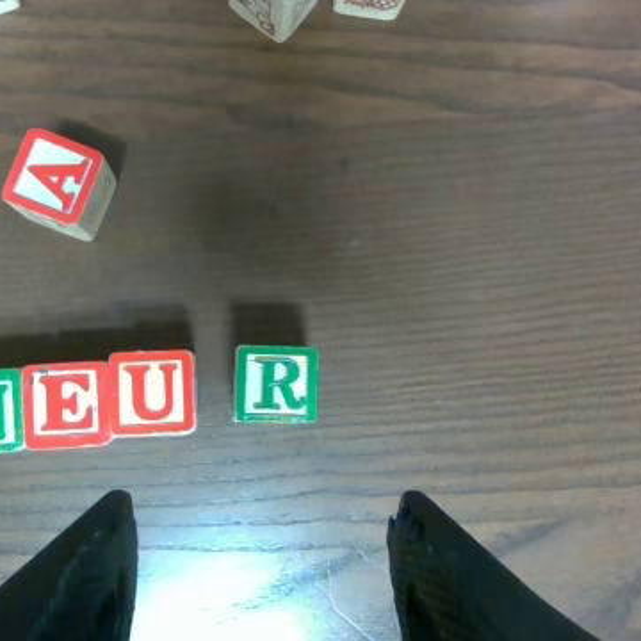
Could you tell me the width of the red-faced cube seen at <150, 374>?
roughly 30 mm
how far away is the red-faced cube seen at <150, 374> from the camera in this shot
roughly 209 mm
